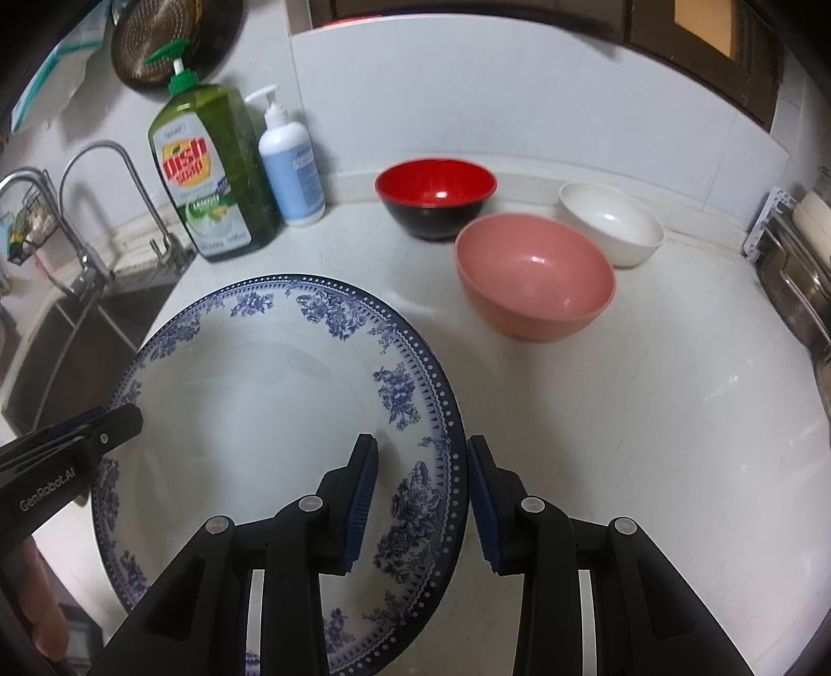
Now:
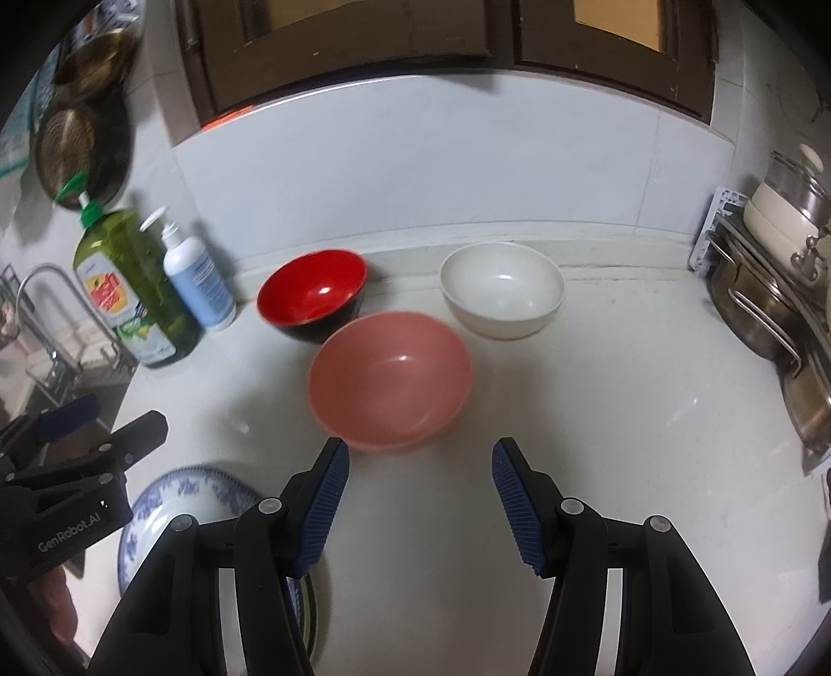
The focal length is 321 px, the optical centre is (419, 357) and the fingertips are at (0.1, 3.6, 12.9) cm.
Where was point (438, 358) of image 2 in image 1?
[577, 266]
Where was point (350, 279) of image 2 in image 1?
[472, 187]
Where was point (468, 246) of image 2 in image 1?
[574, 183]
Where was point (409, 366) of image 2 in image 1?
[542, 269]
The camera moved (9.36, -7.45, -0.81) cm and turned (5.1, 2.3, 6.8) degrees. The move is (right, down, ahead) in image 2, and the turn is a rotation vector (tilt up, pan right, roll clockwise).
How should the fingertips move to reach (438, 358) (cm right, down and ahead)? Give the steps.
In image 1: (577, 266)
Lens distortion: too large to triangulate
Estimated depth ≈ 27.0 cm
Right of the camera = (x - centre x) · depth / focal length = (438 - 419) · 27.0 / 321 = 1.6 cm
Down from the camera = (y - centre y) · depth / focal length = (358 - 357) · 27.0 / 321 = 0.1 cm
Offset = (right, down, depth) - fingertips = (1.6, 0.1, 27.0) - (0.1, 3.6, 12.9) = (1.5, -3.5, 14.1) cm
Would closing now pinch that exact spot? no
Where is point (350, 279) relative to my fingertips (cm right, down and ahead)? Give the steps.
In image 1: (472, 187)
Lens distortion: significant, but it mostly cancels in the depth
Corrected for the turn = (472, 187) rotated by (-5.1, -2.3, -6.8) degrees = (439, 219)
Parallax in x = 439 - 350 = 89 px
Pixels from centre = 439 - 419 = 20 px
Depth = (focal length · move right - pixels from centre · move ahead) / parallax = (321 · 9.36 - 20 · (-0.81)) / 89 = (3004.56 - (-16.2)) / 89 = 3020.76 / 89 = 33.9 cm
Right of the camera ≈ -7.6 cm
Down from the camera ≈ -8.6 cm
Offset = (right, down, depth) - fingertips = (-7.6, -8.6, 33.9) - (0.1, 3.6, 12.9) = (-7.7, -12.2, 21.0) cm
Would closing now pinch that exact spot? no
